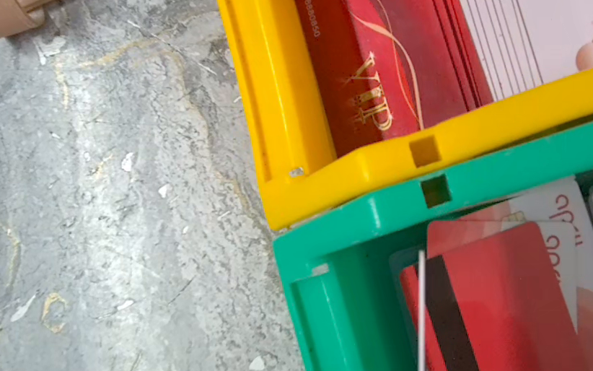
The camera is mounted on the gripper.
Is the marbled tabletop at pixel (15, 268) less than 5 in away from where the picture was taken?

No.

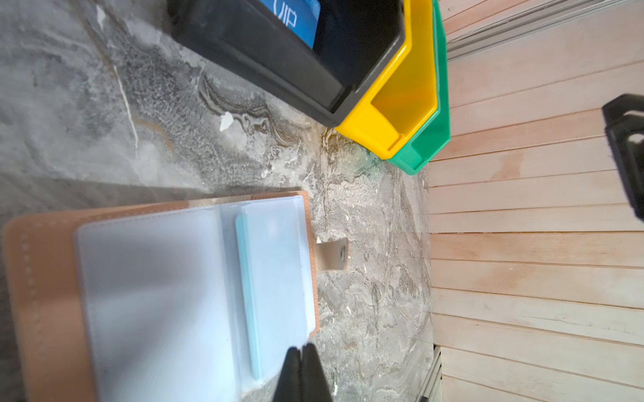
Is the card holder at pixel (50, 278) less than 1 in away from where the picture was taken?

No.

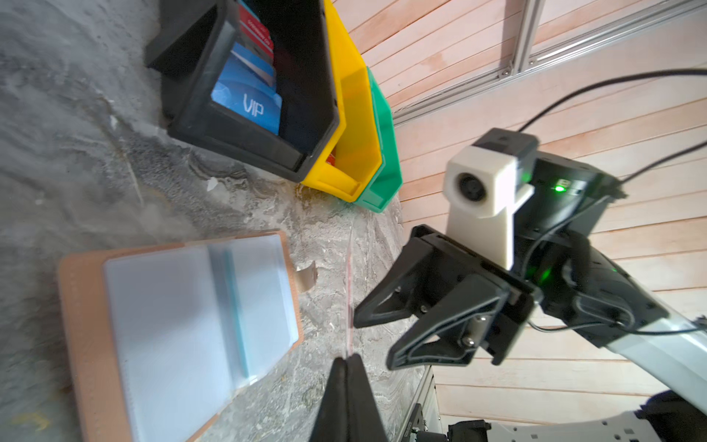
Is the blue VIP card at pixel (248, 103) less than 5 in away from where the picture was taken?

No.

